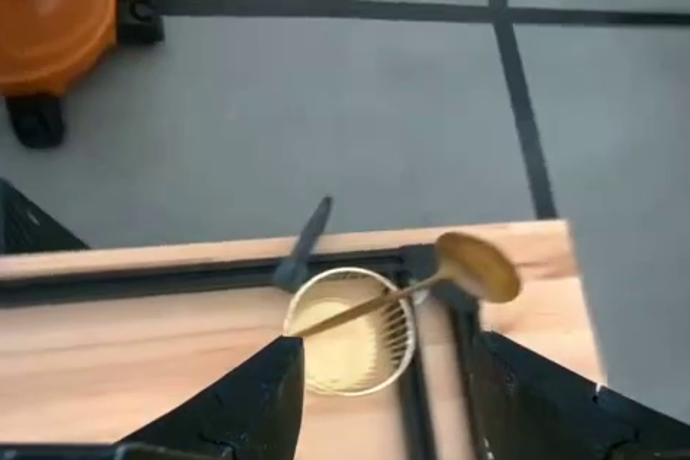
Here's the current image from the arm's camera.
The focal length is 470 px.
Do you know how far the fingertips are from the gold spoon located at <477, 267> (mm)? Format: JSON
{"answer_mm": 149}

